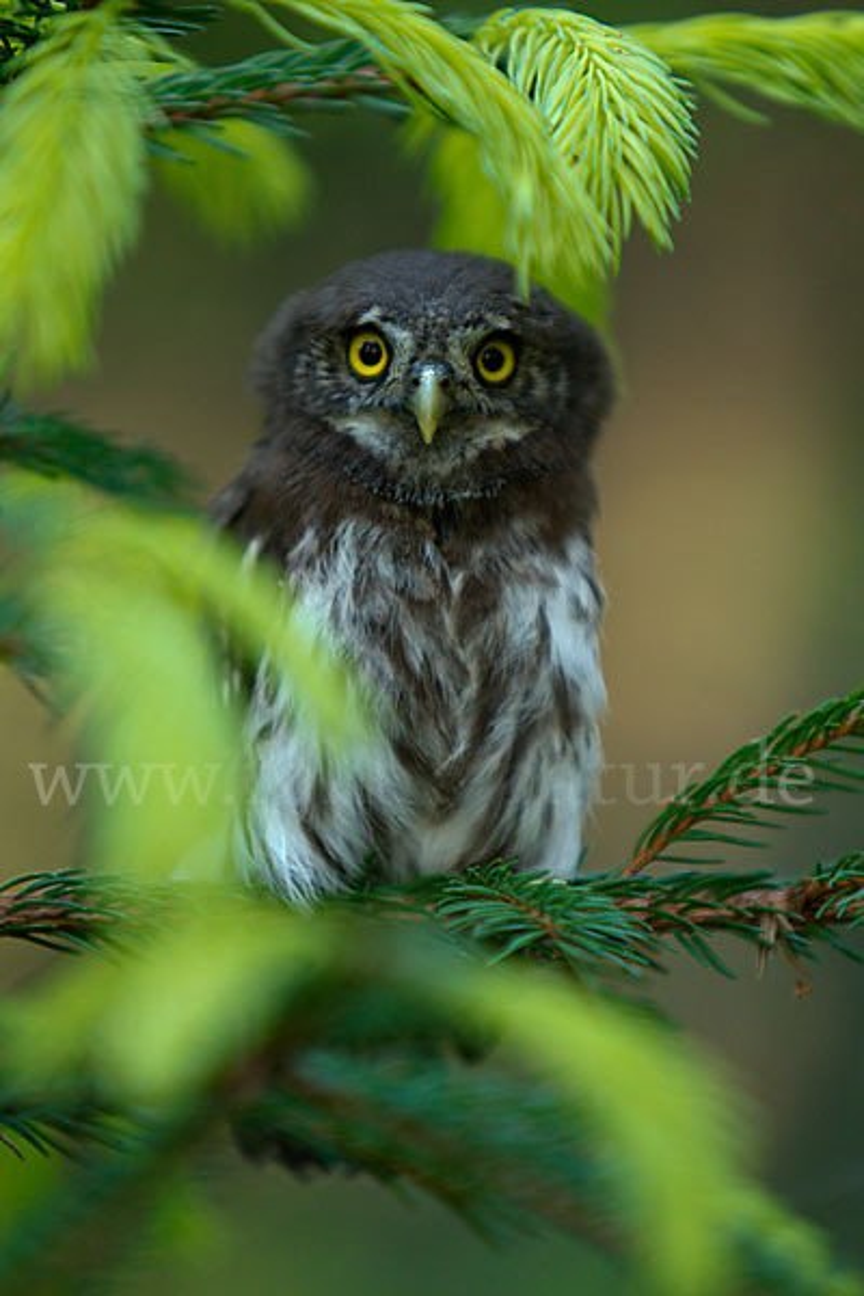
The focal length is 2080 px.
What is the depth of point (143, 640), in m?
0.240
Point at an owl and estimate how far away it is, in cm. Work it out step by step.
Position in the image: (430, 569)
Endpoints: (424, 873), (430, 258)
Size in pixels = √((430 - 424)² + (873 - 258)²) = 615 px
Physical size ≈ 12.5 cm
Distance = focal length × physical size / size in pixels = 2080 × 12.5 / 615 = 42.3 cm
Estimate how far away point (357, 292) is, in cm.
42.3
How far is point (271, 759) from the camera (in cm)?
41.4
